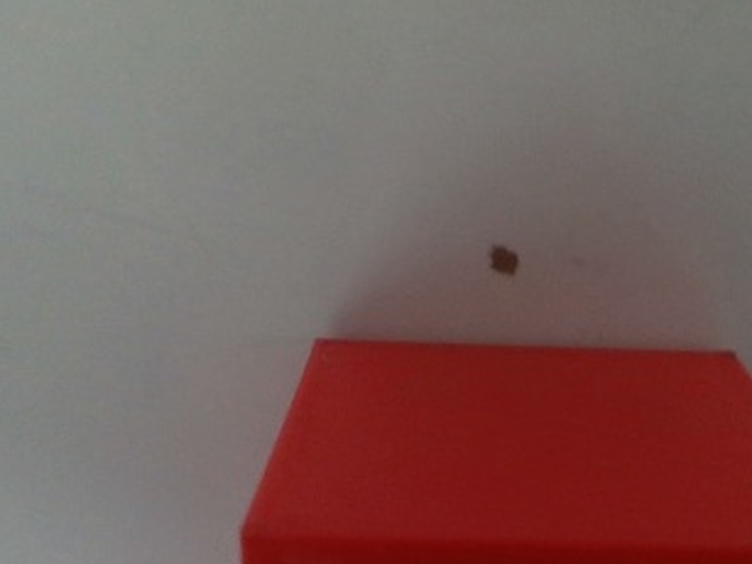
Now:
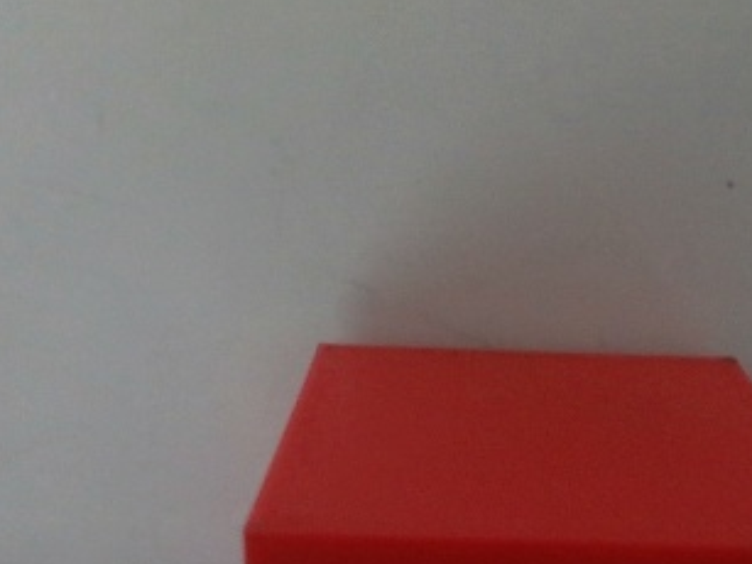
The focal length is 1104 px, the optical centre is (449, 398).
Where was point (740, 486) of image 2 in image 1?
on the gripper
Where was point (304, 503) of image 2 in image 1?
on the gripper
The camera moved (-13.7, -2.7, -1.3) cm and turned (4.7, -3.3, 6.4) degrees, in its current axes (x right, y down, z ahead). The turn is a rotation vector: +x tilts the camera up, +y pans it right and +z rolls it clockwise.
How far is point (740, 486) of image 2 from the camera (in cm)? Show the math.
Same point in image 1: it moves with the camera, so can't triangulate
Depth by eye ≈ 9.4 cm
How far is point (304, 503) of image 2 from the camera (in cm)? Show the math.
Same point in image 1: it moves with the camera, so can't triangulate
Depth by eye ≈ 8.5 cm
